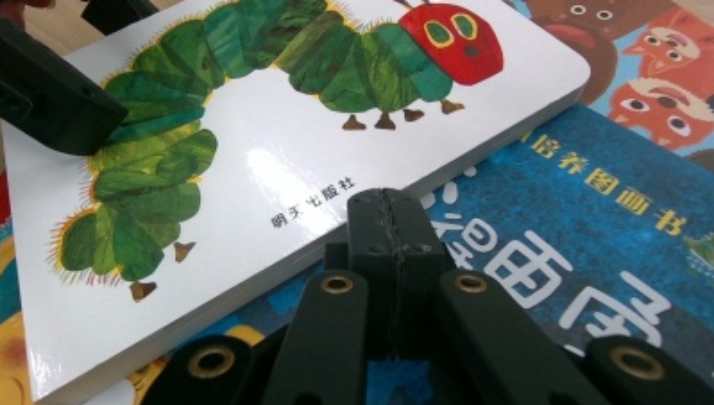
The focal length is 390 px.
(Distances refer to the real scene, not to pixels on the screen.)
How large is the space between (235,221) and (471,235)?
6.5cm

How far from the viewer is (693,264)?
101 mm

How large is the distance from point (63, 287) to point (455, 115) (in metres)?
0.104

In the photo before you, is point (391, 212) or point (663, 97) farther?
point (663, 97)

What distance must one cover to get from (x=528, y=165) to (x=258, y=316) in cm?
9.0

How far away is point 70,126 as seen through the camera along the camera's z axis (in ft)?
0.370

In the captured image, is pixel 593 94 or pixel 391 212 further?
pixel 593 94

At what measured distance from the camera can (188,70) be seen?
5.12 inches

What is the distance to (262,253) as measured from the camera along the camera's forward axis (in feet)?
0.290

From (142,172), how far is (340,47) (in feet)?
0.234

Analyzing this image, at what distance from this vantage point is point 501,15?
0.131 meters

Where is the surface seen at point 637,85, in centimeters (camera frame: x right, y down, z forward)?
(9.9, -4.2, 13.9)

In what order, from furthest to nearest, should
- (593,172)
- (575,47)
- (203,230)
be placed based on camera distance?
(575,47)
(593,172)
(203,230)

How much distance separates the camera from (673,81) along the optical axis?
0.137 metres

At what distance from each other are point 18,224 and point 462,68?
0.129m

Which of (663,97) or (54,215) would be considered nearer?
(54,215)

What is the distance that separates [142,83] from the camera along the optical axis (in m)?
0.130

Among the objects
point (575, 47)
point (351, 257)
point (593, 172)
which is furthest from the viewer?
point (575, 47)

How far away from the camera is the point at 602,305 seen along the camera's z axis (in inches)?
3.89

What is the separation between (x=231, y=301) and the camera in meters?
0.090

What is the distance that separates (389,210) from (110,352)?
67 mm

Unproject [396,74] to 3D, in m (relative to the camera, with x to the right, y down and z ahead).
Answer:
(0.012, -0.038, 0.114)

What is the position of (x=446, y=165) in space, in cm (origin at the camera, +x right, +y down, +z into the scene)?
(2.2, -0.9, 9.7)
